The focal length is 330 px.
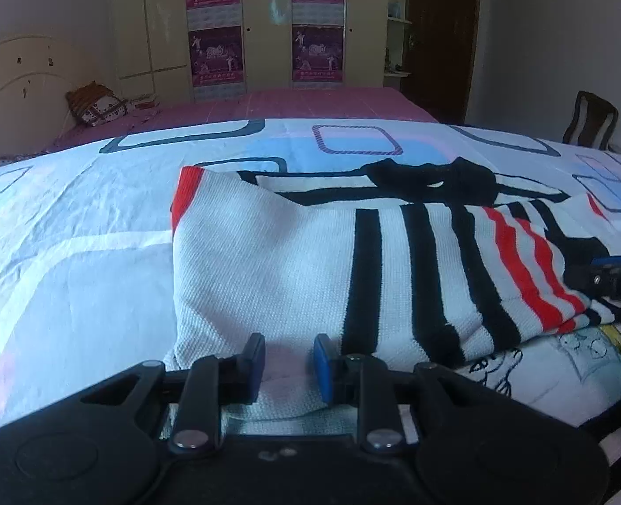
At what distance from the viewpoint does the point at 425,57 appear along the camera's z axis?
8.691 feet

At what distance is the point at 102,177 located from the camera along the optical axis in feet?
1.05

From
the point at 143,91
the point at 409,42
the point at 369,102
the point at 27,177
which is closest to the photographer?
the point at 27,177

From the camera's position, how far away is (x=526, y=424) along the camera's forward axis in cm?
5.6

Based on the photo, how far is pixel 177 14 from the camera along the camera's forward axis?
5.679 feet

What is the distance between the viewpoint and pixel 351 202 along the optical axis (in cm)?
27.3

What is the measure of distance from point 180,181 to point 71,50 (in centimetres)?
188.7

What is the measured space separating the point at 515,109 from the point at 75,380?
132.10 inches

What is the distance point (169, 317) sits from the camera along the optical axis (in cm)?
17.1

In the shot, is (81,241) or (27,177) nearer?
(81,241)

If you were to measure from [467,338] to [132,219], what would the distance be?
0.26m

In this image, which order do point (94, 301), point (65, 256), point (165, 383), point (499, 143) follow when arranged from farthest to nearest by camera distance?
point (499, 143) → point (65, 256) → point (94, 301) → point (165, 383)

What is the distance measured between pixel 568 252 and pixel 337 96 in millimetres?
1626

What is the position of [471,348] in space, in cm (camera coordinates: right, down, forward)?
(8.1, 4.6, 14.4)

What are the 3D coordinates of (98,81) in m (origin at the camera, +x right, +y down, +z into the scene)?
(-1.331, -1.124, 1.569)

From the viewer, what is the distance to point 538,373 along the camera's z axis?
5.59 inches

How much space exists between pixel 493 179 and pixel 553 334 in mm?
214

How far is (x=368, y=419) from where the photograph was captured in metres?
0.07

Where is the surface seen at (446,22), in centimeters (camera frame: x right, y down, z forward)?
(137.1, -226.4, 243.8)

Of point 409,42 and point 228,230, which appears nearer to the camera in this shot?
point 228,230

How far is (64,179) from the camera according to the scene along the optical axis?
12.66 inches

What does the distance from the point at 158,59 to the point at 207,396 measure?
8.438ft
